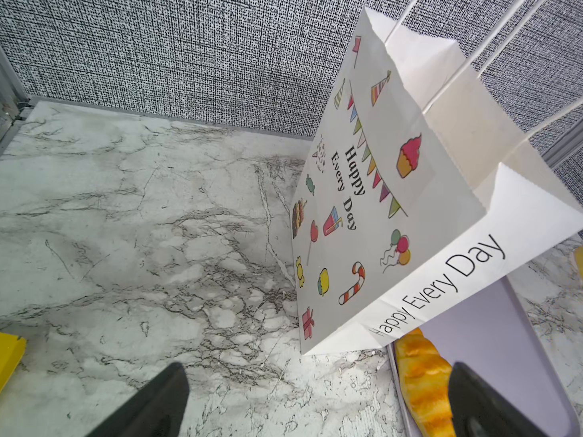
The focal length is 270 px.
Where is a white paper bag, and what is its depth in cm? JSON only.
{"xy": [398, 187], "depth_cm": 16.1}
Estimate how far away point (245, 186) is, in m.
0.439
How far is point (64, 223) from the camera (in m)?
0.328
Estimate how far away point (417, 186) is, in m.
0.145
